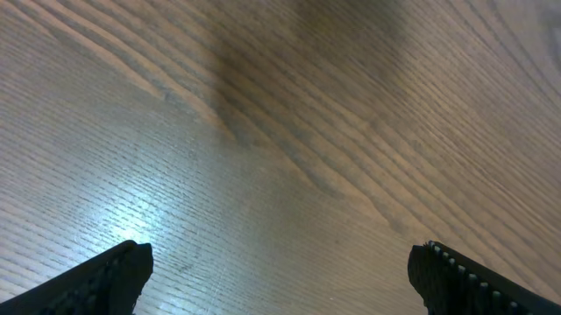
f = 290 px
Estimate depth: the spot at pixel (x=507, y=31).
About 26.2cm.
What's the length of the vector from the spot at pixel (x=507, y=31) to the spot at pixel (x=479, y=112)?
About 7.8cm.
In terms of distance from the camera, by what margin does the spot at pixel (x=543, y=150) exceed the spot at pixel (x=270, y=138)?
About 6.3cm.
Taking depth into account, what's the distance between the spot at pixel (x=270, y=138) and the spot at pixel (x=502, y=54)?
About 23.4cm.
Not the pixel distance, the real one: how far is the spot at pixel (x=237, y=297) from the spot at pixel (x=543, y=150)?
About 33.6cm.
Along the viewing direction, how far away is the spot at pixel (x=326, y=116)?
About 23.6cm.
